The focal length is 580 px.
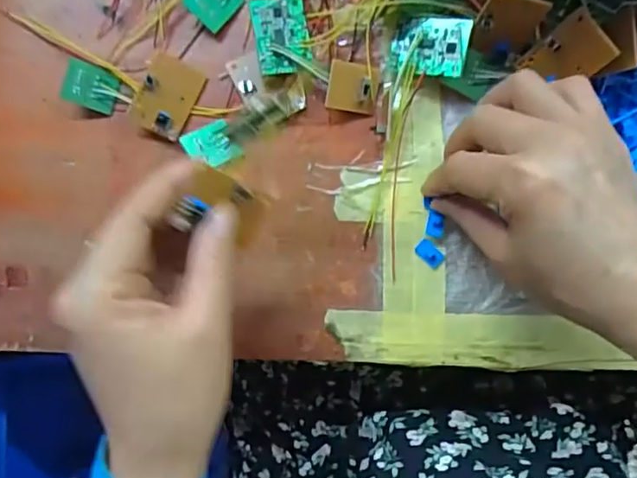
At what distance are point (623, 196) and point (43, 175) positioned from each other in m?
0.322

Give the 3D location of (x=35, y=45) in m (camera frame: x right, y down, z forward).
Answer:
(-0.175, -0.120, 0.374)

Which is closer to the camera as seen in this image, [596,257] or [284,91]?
[596,257]

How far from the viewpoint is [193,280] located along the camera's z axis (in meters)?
0.243

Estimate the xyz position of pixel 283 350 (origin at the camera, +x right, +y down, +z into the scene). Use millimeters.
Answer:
(-19, 63, 326)

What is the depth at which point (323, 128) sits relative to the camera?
34.3 centimetres

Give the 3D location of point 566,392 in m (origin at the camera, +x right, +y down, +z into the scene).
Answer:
(0.156, 0.097, 0.357)

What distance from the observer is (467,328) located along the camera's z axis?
316 millimetres

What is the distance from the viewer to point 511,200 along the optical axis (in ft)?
0.801

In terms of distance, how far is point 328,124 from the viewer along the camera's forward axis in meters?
0.343

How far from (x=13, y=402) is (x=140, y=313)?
24.8 centimetres

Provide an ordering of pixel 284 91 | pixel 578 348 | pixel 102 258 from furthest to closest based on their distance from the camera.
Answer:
pixel 284 91
pixel 578 348
pixel 102 258

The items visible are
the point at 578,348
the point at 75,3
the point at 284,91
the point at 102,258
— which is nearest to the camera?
the point at 102,258

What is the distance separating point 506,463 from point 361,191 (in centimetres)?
16.4

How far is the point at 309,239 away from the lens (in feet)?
1.096

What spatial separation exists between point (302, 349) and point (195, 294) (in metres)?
0.102

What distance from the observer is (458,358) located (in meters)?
0.314

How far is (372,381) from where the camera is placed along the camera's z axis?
0.365 metres

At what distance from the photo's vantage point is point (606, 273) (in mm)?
236

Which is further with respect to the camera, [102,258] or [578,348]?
[578,348]

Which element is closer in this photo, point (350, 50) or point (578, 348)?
point (578, 348)

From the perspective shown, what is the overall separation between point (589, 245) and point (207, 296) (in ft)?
0.520

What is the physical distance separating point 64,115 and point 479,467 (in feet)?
1.022
